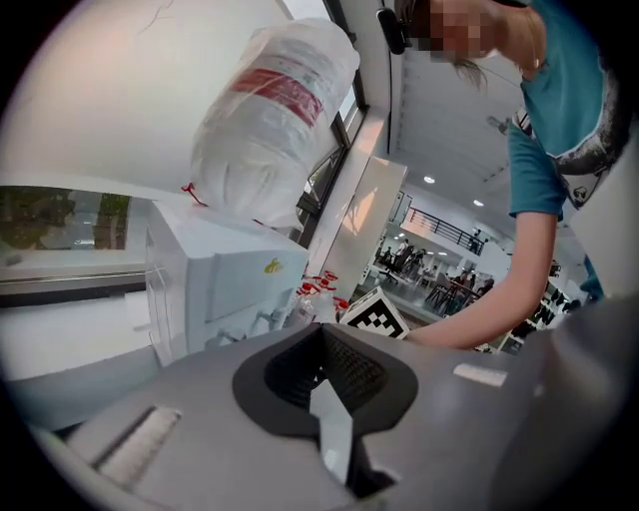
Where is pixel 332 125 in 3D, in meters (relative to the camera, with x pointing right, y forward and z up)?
(0.106, 1.136, 1.175)

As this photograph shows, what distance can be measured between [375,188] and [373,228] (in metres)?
0.424

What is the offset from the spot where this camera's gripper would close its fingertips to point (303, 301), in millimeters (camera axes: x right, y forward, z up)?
(-129, 857, -269)

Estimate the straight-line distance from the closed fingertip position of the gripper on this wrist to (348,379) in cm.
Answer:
4.5

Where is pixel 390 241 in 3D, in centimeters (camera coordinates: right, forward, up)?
(243.4, 500.5, 43.3)

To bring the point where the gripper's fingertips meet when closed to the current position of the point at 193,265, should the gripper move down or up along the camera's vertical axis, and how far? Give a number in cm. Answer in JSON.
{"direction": "up", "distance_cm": 4.0}

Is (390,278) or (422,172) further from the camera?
(390,278)

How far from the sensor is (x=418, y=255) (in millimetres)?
4397

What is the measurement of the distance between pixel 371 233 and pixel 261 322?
134.4cm

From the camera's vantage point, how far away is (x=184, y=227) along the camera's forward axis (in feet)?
0.537

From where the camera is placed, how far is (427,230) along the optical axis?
475.0cm

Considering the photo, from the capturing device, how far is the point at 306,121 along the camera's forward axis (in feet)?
0.674

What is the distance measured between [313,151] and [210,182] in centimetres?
19.2

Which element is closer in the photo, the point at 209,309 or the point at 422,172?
the point at 209,309

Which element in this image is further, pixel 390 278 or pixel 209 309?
pixel 390 278

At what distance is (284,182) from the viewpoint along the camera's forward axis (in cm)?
24.6

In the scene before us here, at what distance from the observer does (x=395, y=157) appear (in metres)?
2.587

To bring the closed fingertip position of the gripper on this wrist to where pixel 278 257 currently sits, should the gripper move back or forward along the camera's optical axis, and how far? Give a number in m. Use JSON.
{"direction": "forward", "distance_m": 0.149}

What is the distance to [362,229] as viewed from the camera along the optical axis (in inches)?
58.91

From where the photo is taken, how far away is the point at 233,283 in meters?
0.186

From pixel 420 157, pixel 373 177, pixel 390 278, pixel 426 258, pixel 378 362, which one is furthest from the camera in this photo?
pixel 426 258

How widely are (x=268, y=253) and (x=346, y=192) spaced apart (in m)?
1.509

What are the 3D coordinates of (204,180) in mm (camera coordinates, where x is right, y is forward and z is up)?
(-187, 192, 117)

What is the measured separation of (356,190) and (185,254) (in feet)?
5.330

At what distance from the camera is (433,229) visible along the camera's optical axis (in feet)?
15.267

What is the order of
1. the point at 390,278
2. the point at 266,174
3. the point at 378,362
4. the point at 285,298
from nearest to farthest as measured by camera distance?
1. the point at 378,362
2. the point at 266,174
3. the point at 285,298
4. the point at 390,278

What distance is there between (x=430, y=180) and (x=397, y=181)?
231.3cm
